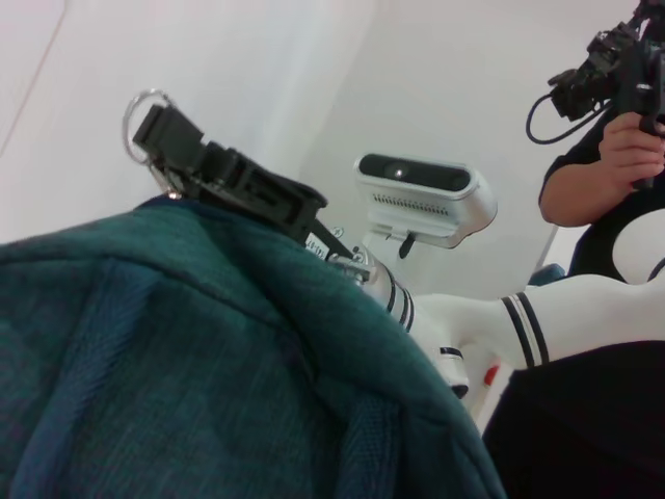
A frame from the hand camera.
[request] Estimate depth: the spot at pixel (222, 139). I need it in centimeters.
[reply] 100.5 centimeters.
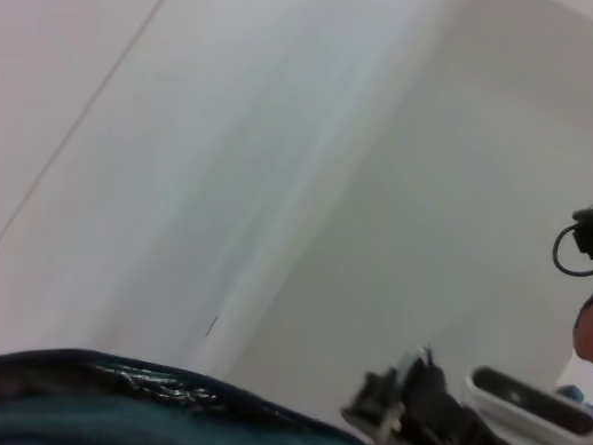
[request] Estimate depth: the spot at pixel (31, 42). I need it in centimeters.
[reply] 50.1 centimeters.
